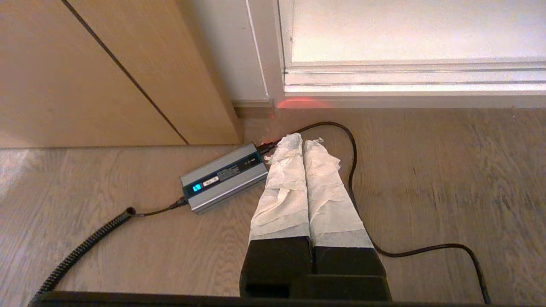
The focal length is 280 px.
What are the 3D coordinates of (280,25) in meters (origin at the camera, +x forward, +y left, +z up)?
(0.668, -0.017, 0.318)

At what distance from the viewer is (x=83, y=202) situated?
0.826 meters

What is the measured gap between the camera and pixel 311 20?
0.900 m

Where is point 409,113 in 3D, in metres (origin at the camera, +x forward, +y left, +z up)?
(0.823, -0.407, 0.128)

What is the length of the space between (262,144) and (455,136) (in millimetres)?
550

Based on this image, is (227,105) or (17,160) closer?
(227,105)

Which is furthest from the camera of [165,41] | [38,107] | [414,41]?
[414,41]

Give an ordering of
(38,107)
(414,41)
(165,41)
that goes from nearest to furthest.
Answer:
(165,41)
(38,107)
(414,41)

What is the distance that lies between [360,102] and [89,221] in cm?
87.2

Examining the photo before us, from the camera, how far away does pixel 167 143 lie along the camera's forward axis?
0.831m

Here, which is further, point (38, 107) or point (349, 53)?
point (349, 53)

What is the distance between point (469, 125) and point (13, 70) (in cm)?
110.9

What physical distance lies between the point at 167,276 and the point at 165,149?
37.0 centimetres

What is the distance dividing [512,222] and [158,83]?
89.1cm

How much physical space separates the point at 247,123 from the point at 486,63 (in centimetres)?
70.9

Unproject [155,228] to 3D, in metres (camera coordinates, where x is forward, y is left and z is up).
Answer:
(0.765, 0.329, -0.200)

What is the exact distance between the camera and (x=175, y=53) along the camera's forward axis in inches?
19.44

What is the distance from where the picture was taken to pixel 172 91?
59.3cm

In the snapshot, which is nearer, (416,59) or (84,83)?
(84,83)

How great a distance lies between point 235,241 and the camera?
0.728 m

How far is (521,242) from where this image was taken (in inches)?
25.82

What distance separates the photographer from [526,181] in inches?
28.00

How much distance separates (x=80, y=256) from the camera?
752mm
